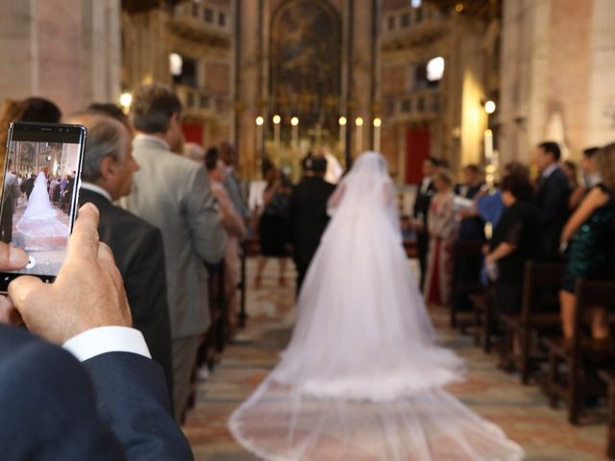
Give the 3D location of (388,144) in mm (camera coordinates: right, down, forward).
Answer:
(3551, -3761, 30453)

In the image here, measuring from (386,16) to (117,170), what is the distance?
98.1 feet

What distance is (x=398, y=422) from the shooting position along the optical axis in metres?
5.13

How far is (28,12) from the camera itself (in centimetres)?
712

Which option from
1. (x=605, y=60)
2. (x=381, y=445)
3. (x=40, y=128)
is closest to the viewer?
(x=40, y=128)

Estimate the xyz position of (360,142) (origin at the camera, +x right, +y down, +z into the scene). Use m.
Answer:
(2.20, -3.63, 28.77)

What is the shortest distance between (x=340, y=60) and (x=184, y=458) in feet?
97.9

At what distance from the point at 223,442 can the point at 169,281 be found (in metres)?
1.43

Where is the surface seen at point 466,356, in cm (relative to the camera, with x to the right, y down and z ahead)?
(168, 134, 737)

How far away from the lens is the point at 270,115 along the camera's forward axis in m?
28.9

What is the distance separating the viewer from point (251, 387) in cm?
618

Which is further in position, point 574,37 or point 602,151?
point 574,37

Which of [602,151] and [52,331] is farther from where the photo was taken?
[602,151]

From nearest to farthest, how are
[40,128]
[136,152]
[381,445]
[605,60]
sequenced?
[40,128], [136,152], [381,445], [605,60]

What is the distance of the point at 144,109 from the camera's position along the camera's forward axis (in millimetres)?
3912

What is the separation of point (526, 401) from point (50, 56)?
282 inches

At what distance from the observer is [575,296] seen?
506 cm

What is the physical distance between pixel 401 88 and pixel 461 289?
915 inches

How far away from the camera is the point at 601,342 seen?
5215 mm

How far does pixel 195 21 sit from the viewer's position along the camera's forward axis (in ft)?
94.4

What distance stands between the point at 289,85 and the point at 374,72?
366cm

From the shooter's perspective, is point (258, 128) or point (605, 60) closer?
point (605, 60)

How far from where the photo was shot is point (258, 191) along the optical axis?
12.8 m
